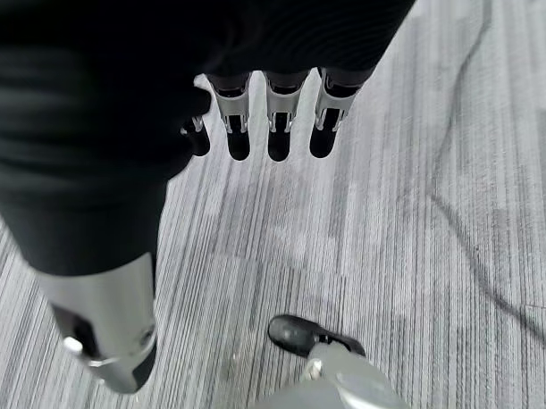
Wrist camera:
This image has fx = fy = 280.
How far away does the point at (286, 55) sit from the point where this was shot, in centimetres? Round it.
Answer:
8cm
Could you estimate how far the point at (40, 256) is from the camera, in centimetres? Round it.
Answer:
5cm
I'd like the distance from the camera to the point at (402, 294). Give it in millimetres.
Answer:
584mm
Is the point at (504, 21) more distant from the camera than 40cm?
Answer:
Yes
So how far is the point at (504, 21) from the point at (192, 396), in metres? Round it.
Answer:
1.15m
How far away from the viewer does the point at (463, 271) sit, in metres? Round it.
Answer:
0.59m
